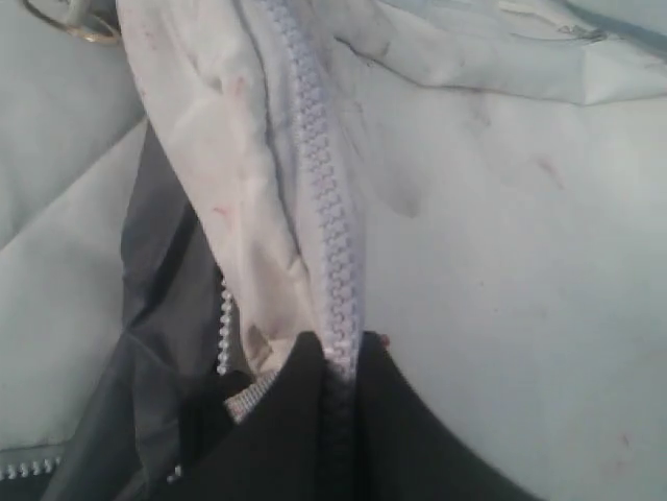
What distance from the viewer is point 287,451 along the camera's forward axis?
0.232 ft

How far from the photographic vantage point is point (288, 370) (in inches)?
3.74

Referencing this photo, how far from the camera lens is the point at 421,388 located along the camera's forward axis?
0.724 ft

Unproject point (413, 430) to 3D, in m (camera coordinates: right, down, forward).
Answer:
(0.012, 0.030, 0.077)

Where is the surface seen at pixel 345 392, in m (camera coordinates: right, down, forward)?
(0.003, 0.031, 0.096)

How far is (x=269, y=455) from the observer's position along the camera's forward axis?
69mm

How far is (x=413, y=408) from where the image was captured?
0.084 meters

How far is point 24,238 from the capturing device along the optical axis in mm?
181

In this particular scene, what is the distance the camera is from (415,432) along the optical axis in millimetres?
77

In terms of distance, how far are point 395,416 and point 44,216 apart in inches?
6.23

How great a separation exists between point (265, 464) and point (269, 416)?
0.013m

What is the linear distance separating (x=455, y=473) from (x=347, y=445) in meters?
0.030

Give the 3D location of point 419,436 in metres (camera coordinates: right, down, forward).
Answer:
(0.013, 0.031, 0.076)

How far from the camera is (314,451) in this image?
0.072m

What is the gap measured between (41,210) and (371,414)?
6.14 inches

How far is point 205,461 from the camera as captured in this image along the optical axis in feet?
0.222
